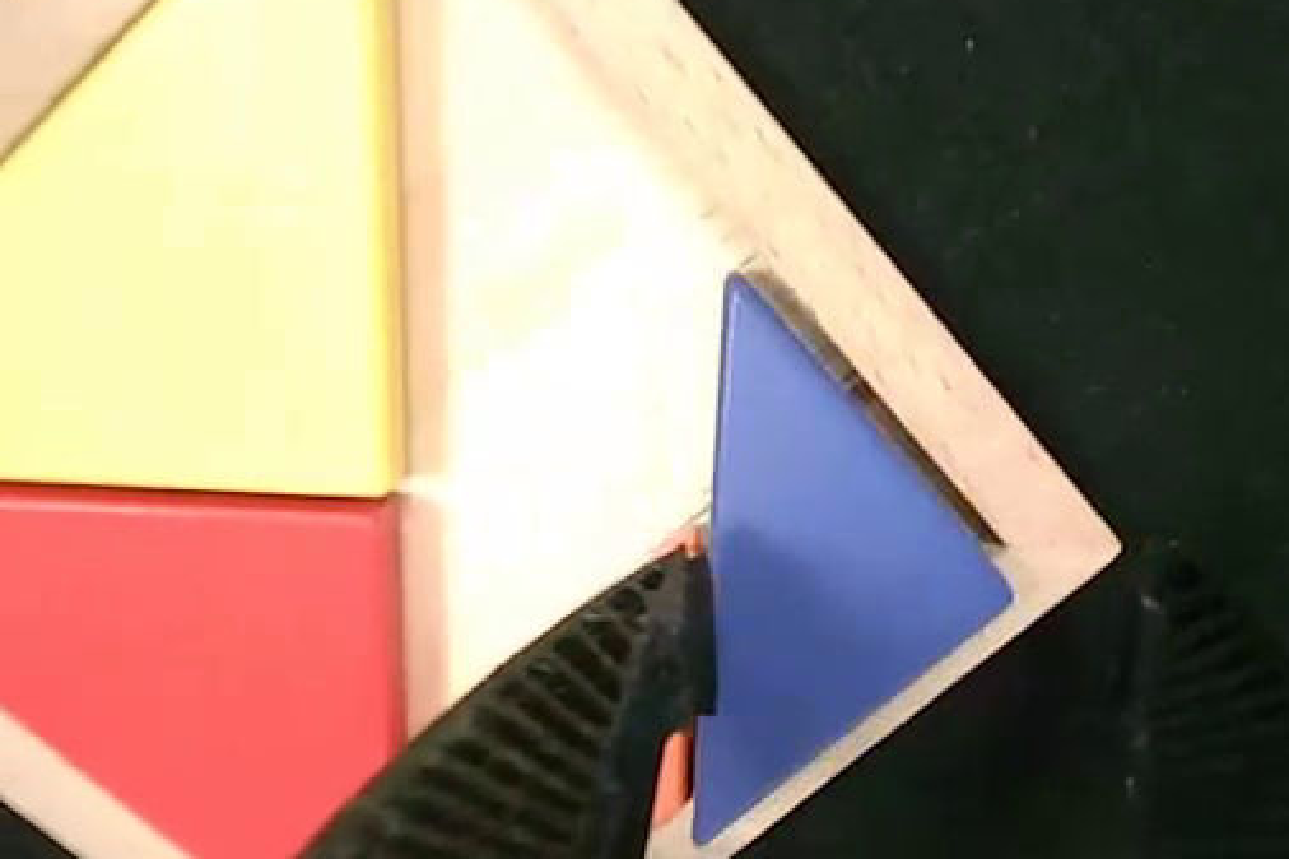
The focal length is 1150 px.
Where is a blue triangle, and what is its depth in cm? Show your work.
Pixel: (852, 579)
Edges: (713, 560), (1000, 576)
Apparent span = sqrt((1000 - 713)^2 + (576 - 560)^2) = 287 px
Real span: about 3.2 cm
Depth = focal length * real span / apparent span = 1150 * 3.2 / 287 = 12.8 cm
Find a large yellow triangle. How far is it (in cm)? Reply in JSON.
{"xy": [199, 202], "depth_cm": 11.7}
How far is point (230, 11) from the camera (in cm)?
11.2
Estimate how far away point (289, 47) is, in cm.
11.3
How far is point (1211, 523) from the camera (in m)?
0.146
